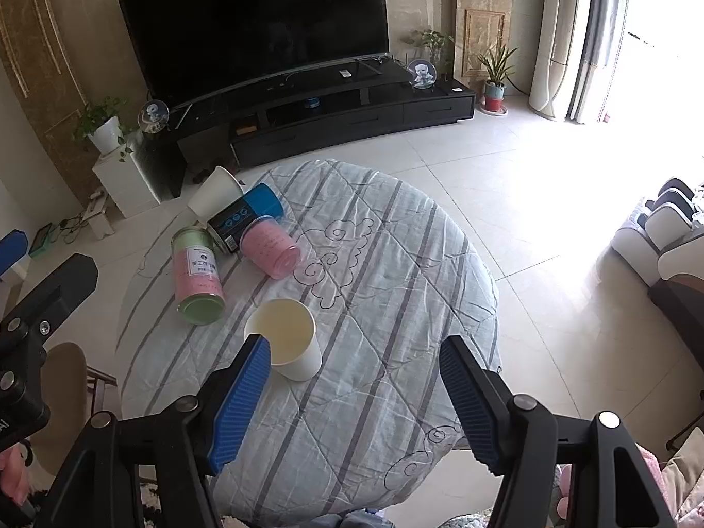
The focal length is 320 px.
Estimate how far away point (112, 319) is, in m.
1.238
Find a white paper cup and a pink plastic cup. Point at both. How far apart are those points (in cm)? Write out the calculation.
White paper cup: at (220, 190), depth ≈ 49.0 cm
Pink plastic cup: at (266, 243), depth ≈ 40.9 cm
Difference in the image plane ≈ 14.3 cm
Depth difference = 49.0 - 40.9 = 8.1 cm
Total distance = √(difference in the image plane² + depth difference²) = √(14.3² + 8.1²) = 16.4 cm
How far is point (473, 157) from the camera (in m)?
1.713
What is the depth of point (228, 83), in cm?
153.6
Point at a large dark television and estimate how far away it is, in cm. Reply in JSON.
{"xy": [246, 15], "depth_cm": 124.9}
